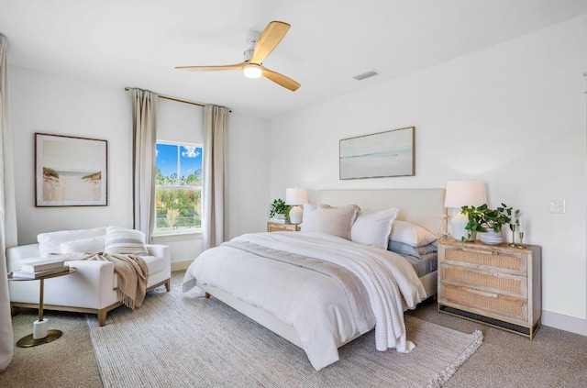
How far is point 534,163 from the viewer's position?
2807mm

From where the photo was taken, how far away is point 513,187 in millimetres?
2932

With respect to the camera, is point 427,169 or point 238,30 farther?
point 427,169

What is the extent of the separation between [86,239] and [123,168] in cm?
133

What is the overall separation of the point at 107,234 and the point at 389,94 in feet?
12.8

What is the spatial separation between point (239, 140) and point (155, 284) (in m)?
2.97

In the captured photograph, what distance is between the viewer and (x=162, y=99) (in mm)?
4645

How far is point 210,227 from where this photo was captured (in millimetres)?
5008

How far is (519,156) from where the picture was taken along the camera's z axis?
290 cm

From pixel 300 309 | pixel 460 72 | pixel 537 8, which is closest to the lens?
pixel 300 309

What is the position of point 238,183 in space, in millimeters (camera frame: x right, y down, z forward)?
(-1004, -186, 5539)

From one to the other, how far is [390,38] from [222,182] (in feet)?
11.0

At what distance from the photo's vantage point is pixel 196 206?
515 centimetres

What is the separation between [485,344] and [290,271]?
5.39 feet

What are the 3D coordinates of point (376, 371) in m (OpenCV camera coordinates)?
(0.56, 1.19, 2.02)

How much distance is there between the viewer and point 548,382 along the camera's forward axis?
1.90 meters

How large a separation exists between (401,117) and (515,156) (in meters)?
1.37

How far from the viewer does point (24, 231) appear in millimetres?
3590

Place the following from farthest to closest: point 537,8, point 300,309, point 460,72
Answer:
point 460,72
point 537,8
point 300,309

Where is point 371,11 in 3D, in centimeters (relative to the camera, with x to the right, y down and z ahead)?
(64, -150, 247)

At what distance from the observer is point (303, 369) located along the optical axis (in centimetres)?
204

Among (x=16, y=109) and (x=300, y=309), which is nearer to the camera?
(x=300, y=309)

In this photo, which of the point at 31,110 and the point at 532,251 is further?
the point at 31,110
